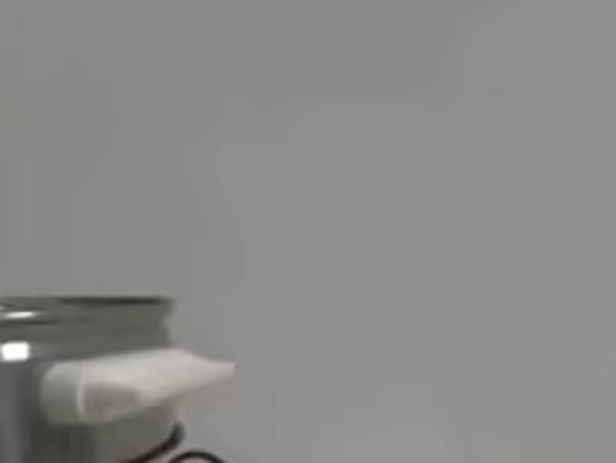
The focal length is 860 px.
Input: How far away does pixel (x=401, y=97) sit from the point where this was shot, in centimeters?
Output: 68.0cm from the camera.
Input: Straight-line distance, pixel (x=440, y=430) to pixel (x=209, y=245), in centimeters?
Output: roughly 23.7cm
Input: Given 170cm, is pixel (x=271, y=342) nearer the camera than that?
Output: Yes
